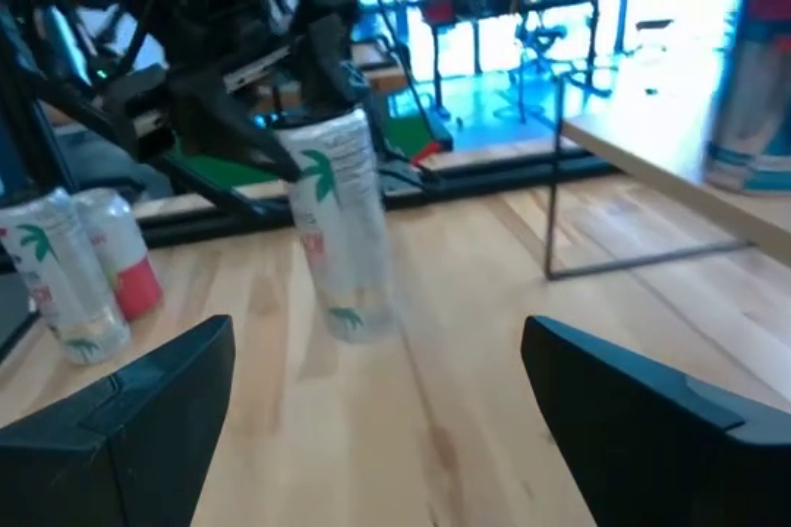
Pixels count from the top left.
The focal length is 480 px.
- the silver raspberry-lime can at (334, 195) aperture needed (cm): 6.0
